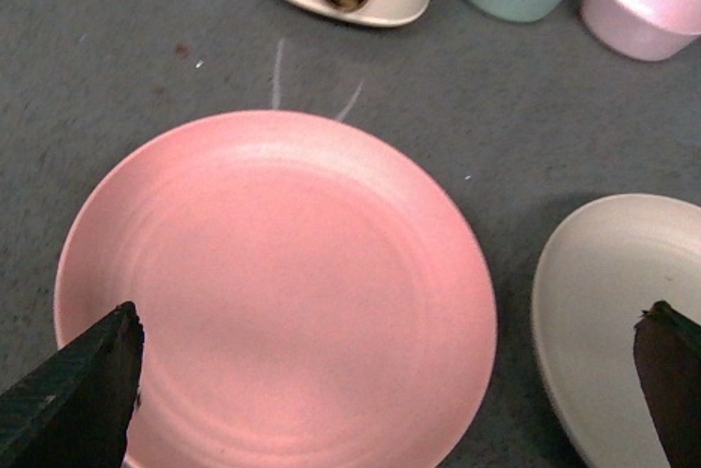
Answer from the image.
Prompt: the pink plate at (306, 279) less than 0.5 meters from the end effector fingertips
Answer yes or no.
Response: yes

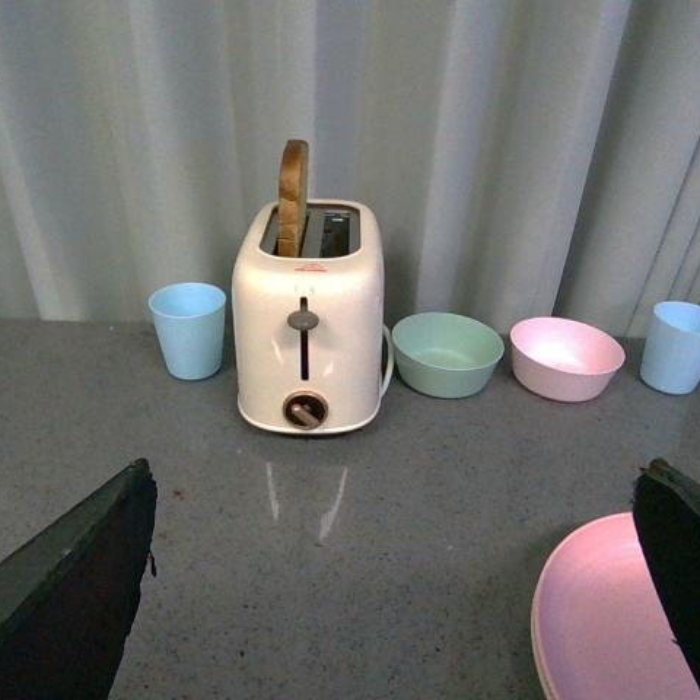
Prompt: the pink plate at (605, 645) less than 0.8 meters from the end effector fingertips
Answer yes or no.
Response: yes

